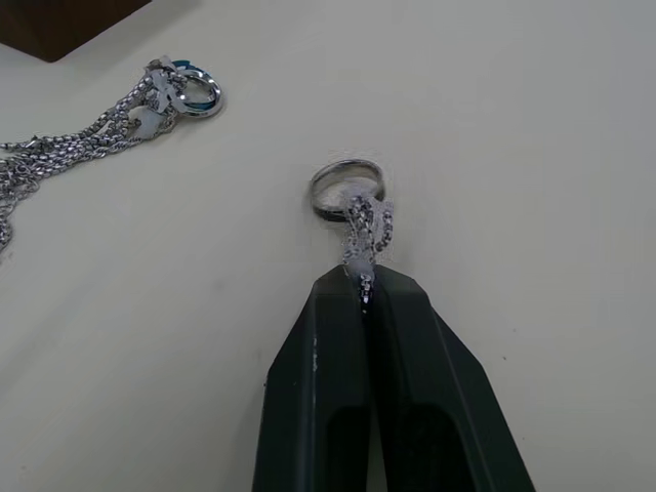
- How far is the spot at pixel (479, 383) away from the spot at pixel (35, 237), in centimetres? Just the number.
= 11.6
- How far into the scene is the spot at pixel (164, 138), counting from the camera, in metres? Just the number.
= 0.130
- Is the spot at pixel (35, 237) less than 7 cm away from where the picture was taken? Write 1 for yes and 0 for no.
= 0
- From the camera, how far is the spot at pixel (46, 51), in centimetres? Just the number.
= 14.9
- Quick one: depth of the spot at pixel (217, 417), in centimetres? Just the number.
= 8.3
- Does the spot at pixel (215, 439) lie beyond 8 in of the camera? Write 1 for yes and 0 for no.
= 0
